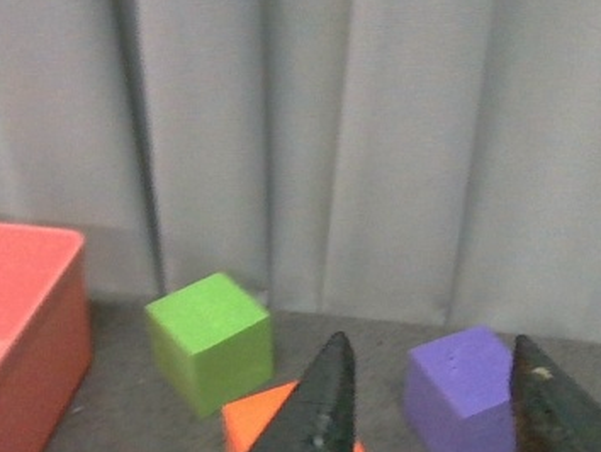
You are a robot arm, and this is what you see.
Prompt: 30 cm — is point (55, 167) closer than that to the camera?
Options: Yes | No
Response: No

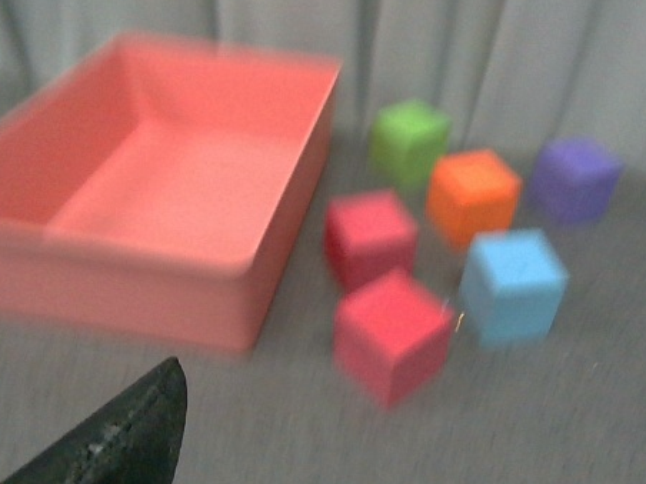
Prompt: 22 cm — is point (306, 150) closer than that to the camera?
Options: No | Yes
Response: No

